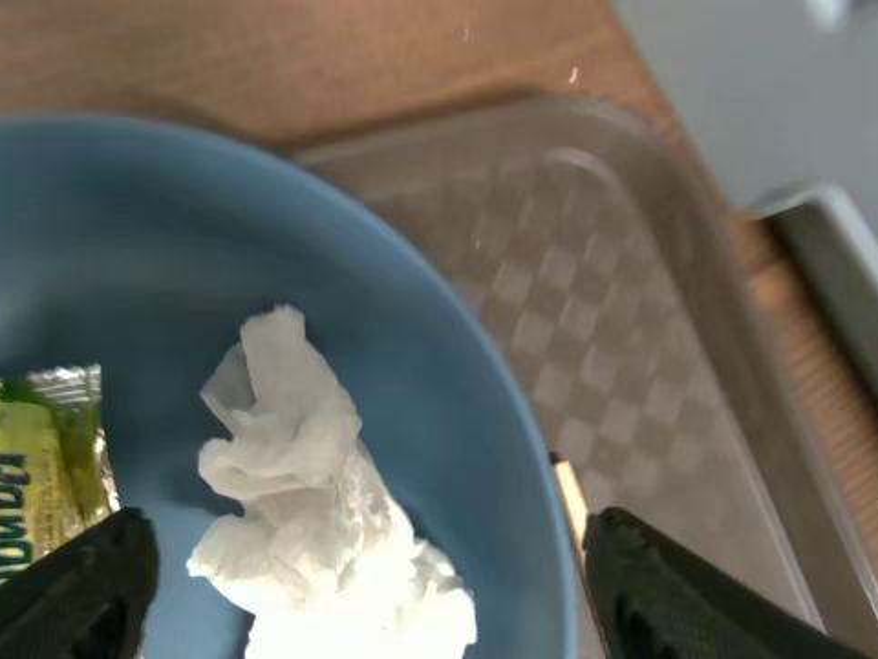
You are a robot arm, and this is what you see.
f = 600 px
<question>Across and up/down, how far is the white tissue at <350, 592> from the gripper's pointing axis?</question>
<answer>0.1 in to the left / 1.6 in down</answer>
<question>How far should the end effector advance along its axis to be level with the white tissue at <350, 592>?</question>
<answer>About 0.9 in</answer>
